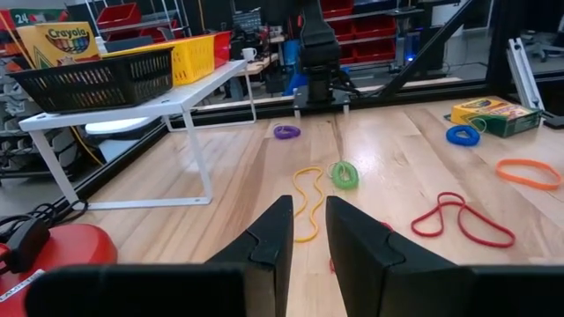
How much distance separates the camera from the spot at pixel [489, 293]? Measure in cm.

3.5 centimeters

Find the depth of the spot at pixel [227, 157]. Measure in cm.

50.1 centimeters

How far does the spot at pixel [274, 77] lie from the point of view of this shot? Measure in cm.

228.1 centimeters

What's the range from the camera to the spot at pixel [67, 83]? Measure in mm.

310 millimeters

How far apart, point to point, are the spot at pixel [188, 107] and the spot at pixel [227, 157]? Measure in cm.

18.5 centimeters

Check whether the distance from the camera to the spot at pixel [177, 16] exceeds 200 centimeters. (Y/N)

Y

